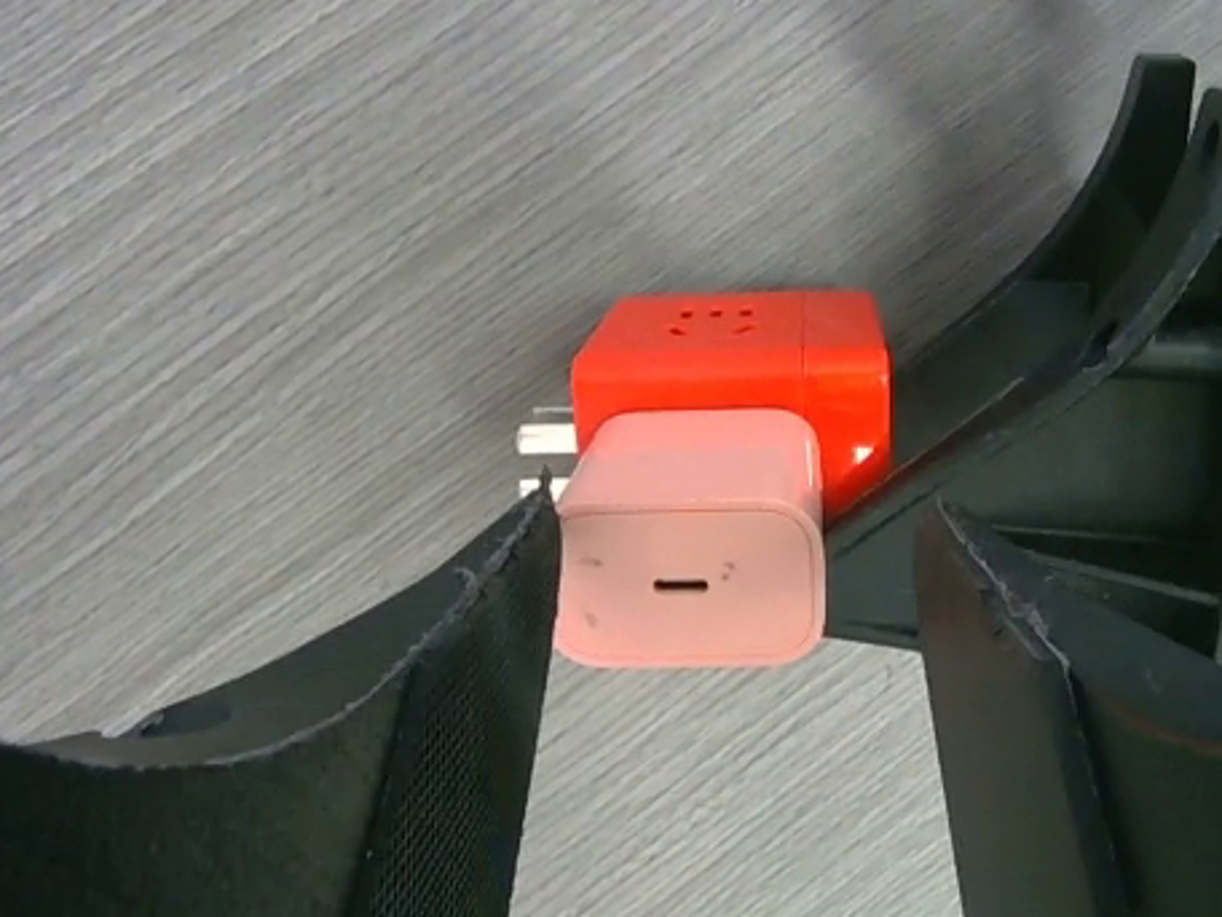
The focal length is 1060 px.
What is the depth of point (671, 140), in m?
0.26
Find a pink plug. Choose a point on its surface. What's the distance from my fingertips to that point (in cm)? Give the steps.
Where the fingertips would meet: at (745, 513), depth ≈ 14.9 cm
Pink plug: at (692, 505), depth ≈ 15.3 cm
Forward = object depth − fingertip depth = 15.3 − 14.9 = 0.4 cm
Right of the fingertips ≈ -0.8 cm
Down from the fingertips ≈ -0.1 cm
Distance = √(forward² + right² + down²) = √(0.4² + (-0.8)² + (-0.1)²) = 0.9 cm
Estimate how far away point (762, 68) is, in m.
0.26
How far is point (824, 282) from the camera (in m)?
0.27
